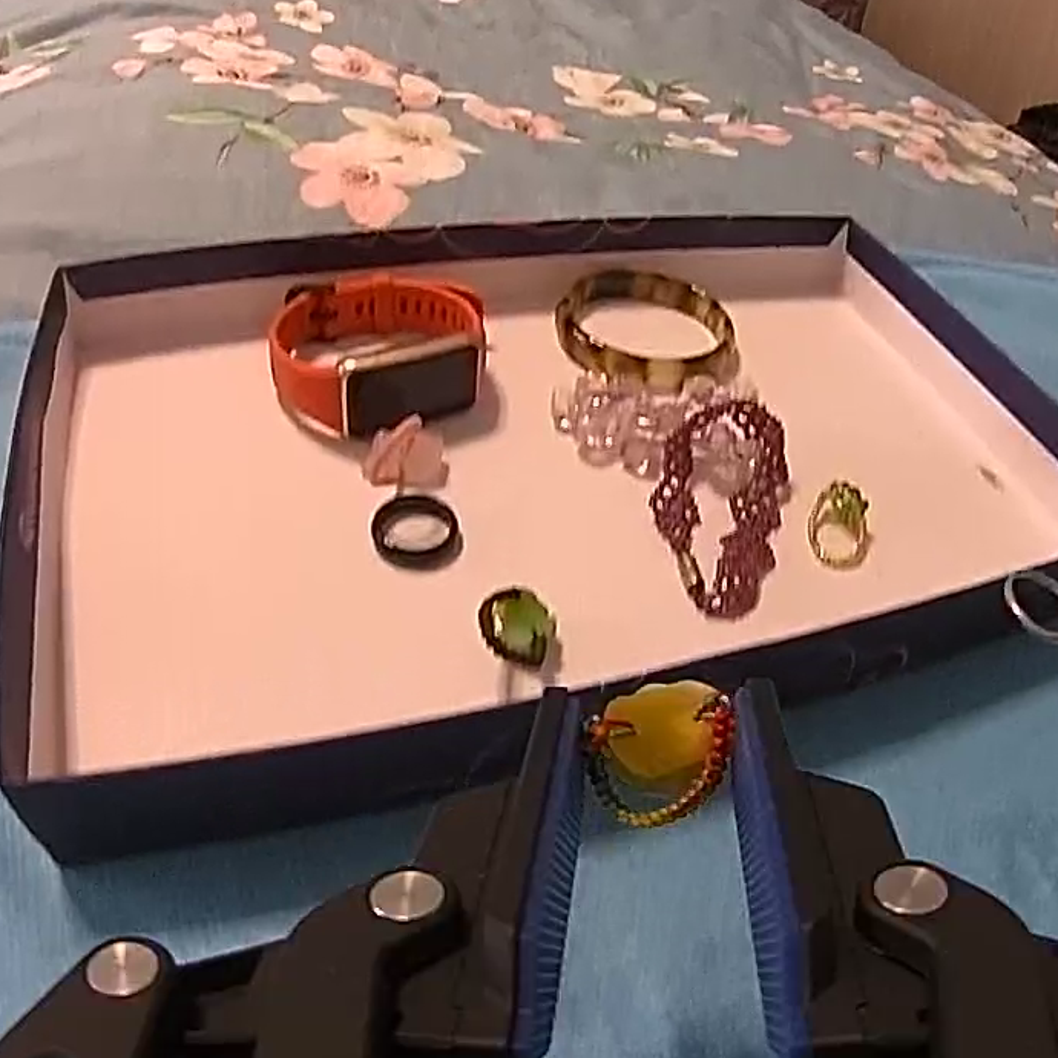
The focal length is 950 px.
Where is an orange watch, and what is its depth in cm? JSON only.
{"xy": [381, 388], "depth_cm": 25.0}
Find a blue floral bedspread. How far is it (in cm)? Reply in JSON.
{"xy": [330, 28], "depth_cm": 77.2}
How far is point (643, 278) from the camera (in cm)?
34.1
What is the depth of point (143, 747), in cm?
17.4
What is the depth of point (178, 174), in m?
0.454
